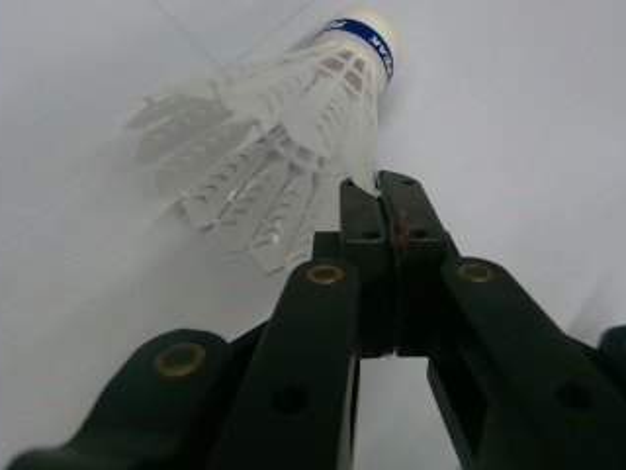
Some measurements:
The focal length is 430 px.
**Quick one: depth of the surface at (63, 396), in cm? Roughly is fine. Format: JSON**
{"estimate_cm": 12}

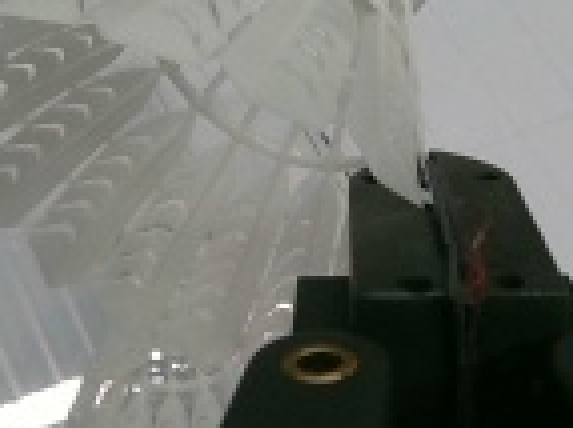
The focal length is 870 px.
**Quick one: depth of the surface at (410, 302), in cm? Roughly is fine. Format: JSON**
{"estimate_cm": 9}

